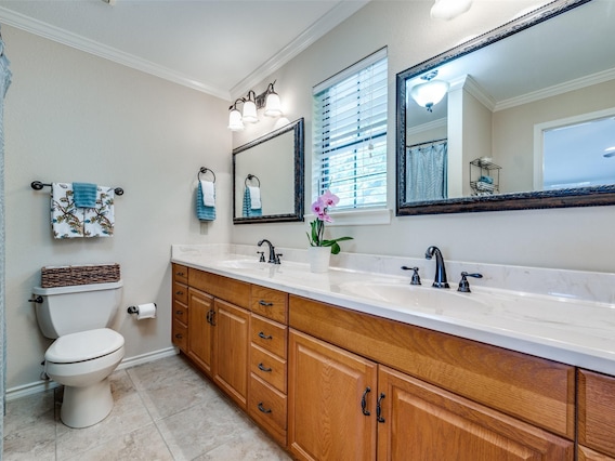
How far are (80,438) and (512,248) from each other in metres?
2.26

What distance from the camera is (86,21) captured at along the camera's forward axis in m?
1.84

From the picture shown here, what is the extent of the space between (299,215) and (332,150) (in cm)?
50

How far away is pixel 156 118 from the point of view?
2.34 meters

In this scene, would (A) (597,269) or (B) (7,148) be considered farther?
(B) (7,148)

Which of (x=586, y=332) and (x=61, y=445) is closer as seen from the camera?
(x=586, y=332)

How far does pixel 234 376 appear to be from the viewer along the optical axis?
5.27 ft

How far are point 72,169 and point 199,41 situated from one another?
1285 mm

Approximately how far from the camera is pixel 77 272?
1.86 metres

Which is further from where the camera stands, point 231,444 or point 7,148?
point 7,148

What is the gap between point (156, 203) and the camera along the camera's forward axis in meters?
2.34

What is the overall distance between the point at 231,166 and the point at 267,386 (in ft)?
6.74

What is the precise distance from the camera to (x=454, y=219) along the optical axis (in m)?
1.27

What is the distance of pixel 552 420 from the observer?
23.8 inches

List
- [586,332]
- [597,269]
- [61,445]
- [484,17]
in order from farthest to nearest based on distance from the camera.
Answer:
[61,445]
[484,17]
[597,269]
[586,332]

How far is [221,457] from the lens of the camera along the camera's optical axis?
1.35m

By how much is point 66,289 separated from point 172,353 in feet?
3.27

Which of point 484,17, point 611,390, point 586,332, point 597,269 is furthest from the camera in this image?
point 484,17

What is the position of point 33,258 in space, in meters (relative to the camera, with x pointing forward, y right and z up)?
(1.84, -1.81, -0.18)

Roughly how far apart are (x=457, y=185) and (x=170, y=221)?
218cm

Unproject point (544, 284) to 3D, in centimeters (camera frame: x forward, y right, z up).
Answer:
(102, 85, -19)

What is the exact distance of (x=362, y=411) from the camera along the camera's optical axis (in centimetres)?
95

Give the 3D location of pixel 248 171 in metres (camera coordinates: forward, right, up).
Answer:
(2.55, -0.53, 0.54)
